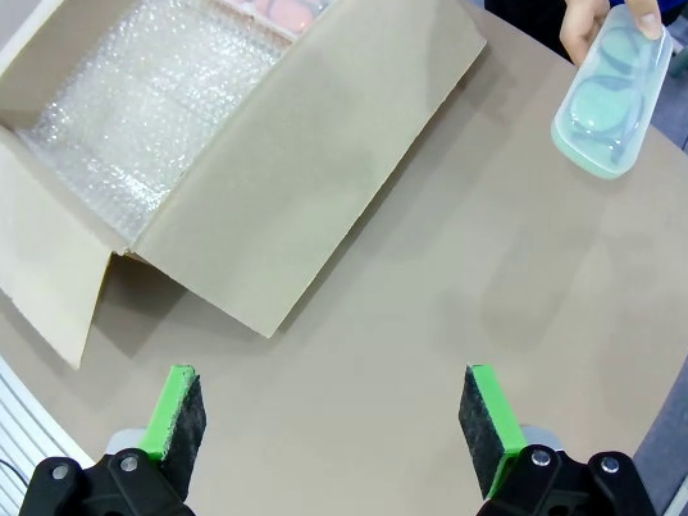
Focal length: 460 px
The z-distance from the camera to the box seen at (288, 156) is 0.332 meters.
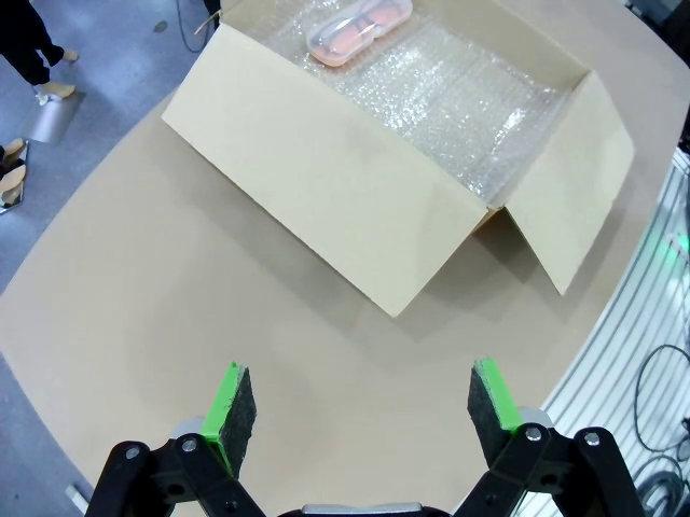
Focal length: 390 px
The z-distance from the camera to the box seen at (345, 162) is 0.342 meters.
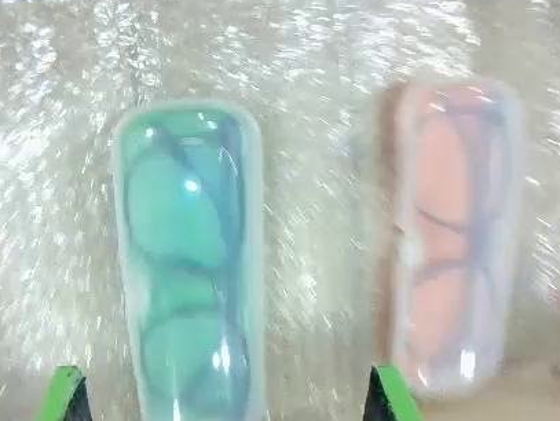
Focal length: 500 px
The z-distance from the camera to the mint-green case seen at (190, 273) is 0.199 meters.
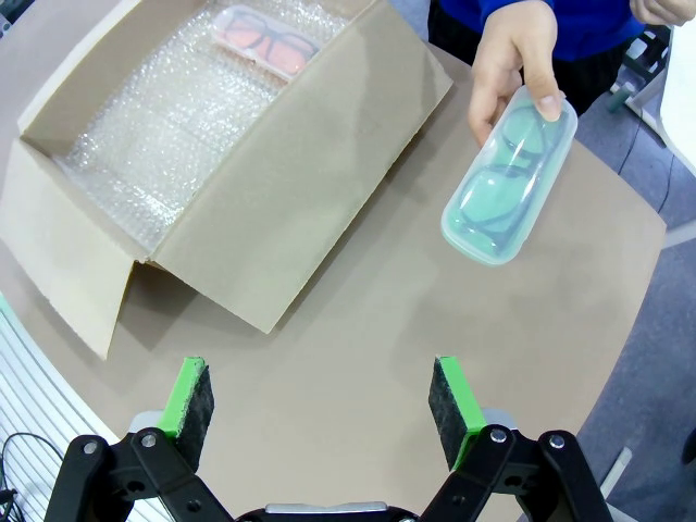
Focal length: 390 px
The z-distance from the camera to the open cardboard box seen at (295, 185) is 0.335 meters.
